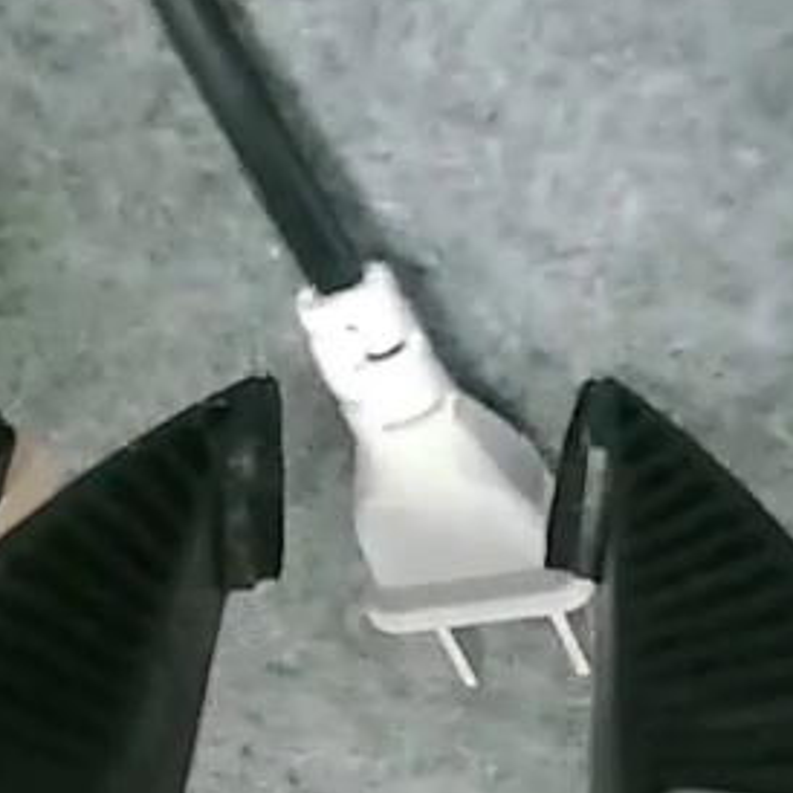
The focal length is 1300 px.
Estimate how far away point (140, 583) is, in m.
0.10
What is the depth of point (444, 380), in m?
0.12
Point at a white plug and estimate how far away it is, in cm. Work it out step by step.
Location: (452, 490)
Opposite edges: (358, 496), (539, 454)
Apparent size = √((539 − 358)² + (496 − 454)²) = 186 px
Actual size ≈ 1.9 cm
Distance = focal length × actual size ÷ apparent size = 1300 × 1.9 ÷ 186 = 13.3 cm
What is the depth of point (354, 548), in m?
0.15
